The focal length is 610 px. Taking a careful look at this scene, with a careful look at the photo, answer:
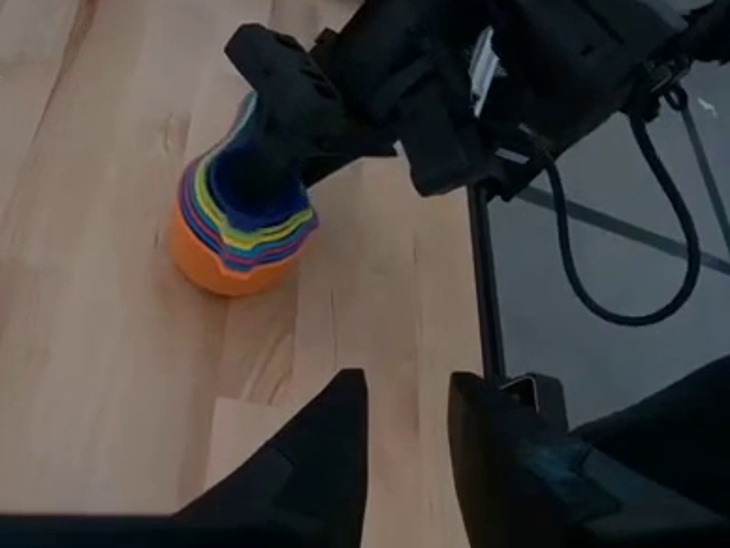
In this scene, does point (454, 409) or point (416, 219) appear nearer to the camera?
point (454, 409)

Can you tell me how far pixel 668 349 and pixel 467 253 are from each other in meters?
1.637

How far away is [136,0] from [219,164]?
238 millimetres

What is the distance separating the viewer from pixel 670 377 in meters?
1.821

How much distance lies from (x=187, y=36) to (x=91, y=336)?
270mm

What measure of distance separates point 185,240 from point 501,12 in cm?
21.1

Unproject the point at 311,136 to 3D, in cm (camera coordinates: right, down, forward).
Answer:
(-2.5, -6.4, 28.7)

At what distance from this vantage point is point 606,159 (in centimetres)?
225.9

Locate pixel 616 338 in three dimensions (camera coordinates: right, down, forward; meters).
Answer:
(0.745, 0.191, 1.801)

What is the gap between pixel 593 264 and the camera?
6.330 ft

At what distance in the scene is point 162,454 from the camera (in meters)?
0.333

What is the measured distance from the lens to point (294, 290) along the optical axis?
16.66 inches

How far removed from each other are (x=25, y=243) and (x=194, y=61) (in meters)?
0.208

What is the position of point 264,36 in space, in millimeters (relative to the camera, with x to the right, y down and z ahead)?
(-47, -109, 285)

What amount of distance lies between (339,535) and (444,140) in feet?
0.920

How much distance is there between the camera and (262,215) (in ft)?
1.151

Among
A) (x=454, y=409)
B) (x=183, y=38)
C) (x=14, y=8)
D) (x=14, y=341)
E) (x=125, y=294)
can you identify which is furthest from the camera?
(x=183, y=38)

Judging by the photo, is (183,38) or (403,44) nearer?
(403,44)

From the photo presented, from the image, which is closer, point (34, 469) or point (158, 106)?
point (34, 469)

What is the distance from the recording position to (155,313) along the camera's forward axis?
371 millimetres

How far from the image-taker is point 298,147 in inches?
11.54

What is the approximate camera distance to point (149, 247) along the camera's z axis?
39.1 cm

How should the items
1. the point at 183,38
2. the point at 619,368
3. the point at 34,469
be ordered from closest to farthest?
the point at 34,469
the point at 183,38
the point at 619,368
